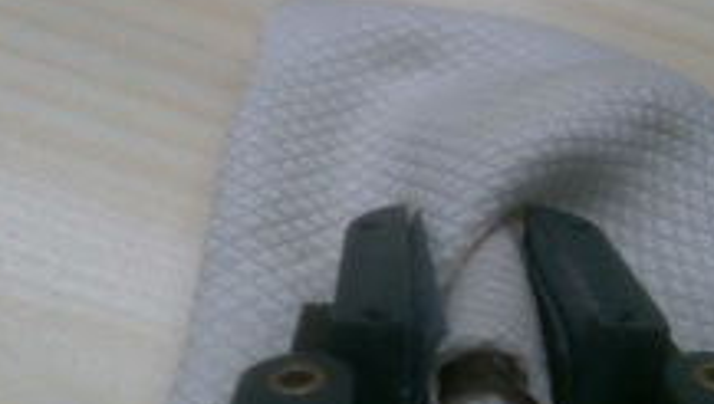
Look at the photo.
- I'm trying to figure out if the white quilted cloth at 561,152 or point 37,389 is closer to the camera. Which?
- the white quilted cloth at 561,152
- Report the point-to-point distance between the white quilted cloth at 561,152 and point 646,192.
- 2.0 cm
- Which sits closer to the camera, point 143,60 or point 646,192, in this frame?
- point 646,192
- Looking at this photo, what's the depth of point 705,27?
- 16.2 cm
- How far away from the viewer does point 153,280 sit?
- 12.9 cm
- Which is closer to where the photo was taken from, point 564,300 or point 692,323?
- point 564,300
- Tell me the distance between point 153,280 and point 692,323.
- 9.0 cm
